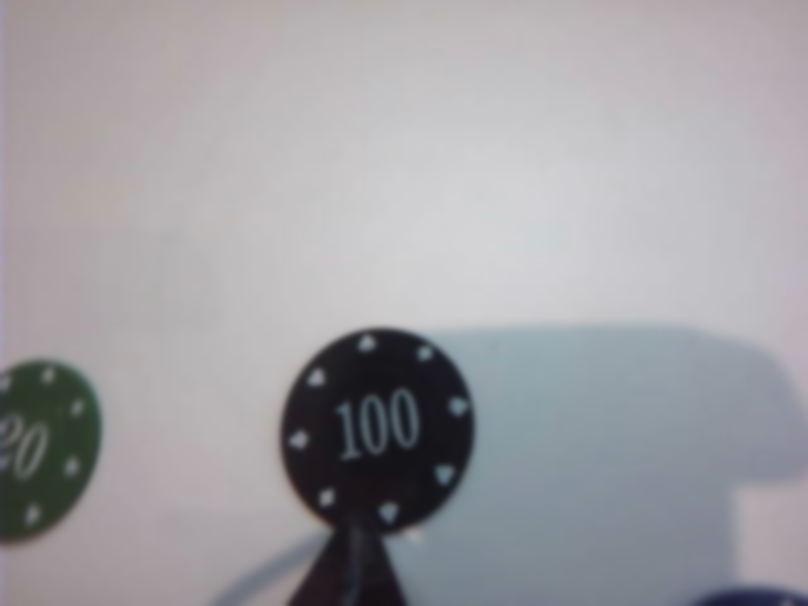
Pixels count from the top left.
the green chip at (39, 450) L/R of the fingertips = Left.
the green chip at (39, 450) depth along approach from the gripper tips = 2.7cm.
